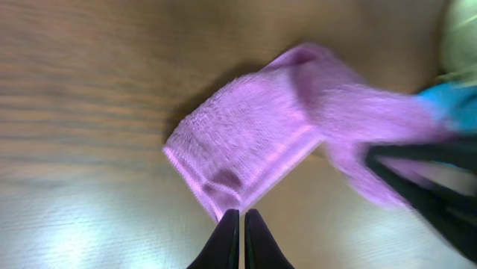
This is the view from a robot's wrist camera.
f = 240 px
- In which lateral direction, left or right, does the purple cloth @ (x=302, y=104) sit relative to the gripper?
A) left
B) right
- B
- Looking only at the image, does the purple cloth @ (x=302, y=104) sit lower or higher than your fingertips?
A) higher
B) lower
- A
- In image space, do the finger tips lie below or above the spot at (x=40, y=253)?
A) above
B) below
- A
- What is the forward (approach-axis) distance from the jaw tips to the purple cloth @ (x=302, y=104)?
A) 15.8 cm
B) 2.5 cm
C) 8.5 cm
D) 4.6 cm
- A
